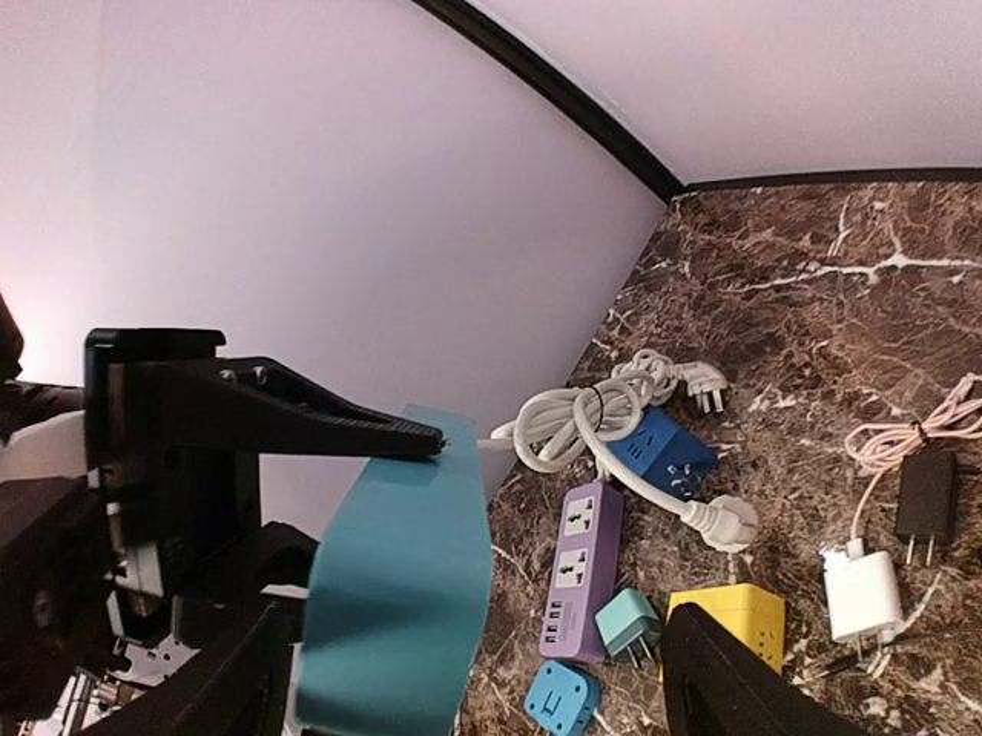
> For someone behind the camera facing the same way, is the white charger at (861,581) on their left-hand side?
No.
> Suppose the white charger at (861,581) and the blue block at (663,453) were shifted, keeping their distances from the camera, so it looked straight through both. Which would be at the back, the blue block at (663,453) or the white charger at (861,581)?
The blue block.
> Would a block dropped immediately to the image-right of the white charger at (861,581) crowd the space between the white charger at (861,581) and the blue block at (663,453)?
No.
